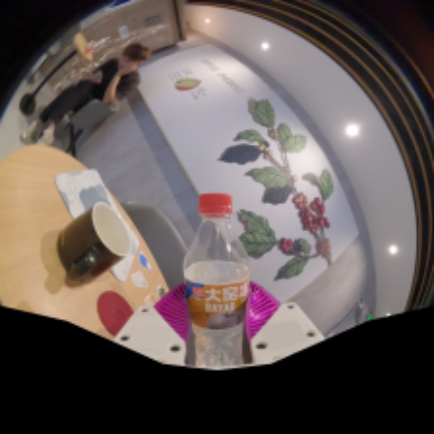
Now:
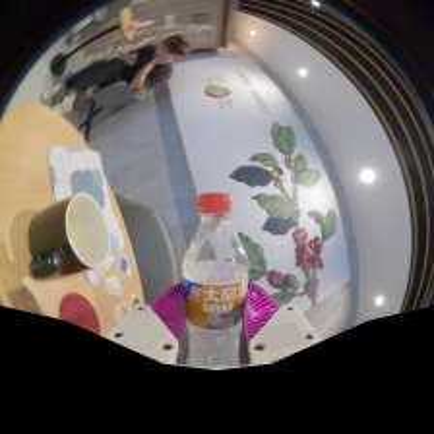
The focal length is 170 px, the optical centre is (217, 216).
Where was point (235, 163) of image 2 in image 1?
[222, 146]
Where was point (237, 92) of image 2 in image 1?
[206, 79]
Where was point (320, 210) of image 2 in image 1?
[314, 171]
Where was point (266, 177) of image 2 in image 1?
[254, 152]
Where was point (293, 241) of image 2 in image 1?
[294, 206]
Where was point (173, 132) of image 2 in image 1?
[156, 133]
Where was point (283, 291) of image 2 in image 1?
[297, 256]
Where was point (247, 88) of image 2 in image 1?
[215, 73]
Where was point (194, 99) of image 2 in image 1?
[168, 97]
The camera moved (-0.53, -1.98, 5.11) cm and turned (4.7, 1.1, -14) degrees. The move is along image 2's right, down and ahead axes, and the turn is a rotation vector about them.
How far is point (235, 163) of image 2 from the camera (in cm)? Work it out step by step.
In image 1: (222, 146)
Lens distortion: small
Corrected for the turn = (222, 146) rotated by (-4.7, -1.1, 14) degrees = (233, 165)
Shift in x = 233 - 235 = -2 px, too small to triangulate
Depth by eye: about 122.7 cm
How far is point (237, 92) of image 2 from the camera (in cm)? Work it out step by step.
In image 1: (206, 79)
Lens distortion: too large to triangulate
Depth by eye: about 134.6 cm
